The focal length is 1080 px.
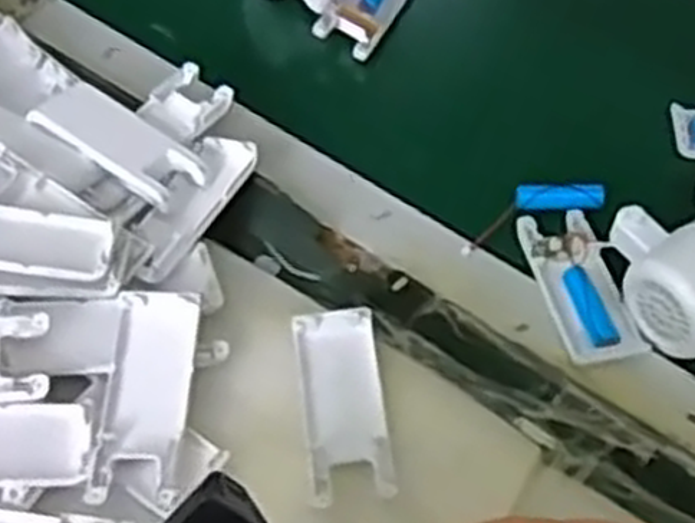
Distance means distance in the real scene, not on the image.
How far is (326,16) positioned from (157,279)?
0.775 ft

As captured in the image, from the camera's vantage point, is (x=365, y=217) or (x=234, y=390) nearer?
(x=234, y=390)

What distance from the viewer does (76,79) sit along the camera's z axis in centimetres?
66.6

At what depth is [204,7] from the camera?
783 millimetres

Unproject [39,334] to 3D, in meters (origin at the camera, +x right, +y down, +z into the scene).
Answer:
(-0.141, 0.034, 0.518)

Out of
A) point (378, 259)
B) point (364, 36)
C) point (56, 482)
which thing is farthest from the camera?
point (364, 36)

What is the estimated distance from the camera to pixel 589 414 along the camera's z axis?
52.1cm

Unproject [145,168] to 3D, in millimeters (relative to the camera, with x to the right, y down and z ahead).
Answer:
(-111, -51, 615)

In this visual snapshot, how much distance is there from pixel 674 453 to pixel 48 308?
311 mm

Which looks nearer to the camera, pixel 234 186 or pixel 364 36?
pixel 234 186

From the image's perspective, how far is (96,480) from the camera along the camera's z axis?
1.618 ft

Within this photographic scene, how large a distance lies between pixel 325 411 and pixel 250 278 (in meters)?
0.101

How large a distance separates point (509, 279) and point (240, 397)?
15.9cm

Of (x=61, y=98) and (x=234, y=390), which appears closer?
(x=234, y=390)

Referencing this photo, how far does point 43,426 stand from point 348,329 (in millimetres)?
148

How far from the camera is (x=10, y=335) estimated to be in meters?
0.515

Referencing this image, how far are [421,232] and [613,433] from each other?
0.533 feet

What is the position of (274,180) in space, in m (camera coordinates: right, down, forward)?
(-0.040, -0.046, 0.621)

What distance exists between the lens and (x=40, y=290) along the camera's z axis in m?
0.551

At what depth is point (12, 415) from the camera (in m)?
0.508

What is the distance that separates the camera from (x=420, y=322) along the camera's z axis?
1.863 feet

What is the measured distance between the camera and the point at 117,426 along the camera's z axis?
51.2 cm

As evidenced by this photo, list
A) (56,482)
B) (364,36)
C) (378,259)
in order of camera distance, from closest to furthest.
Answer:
1. (56,482)
2. (378,259)
3. (364,36)
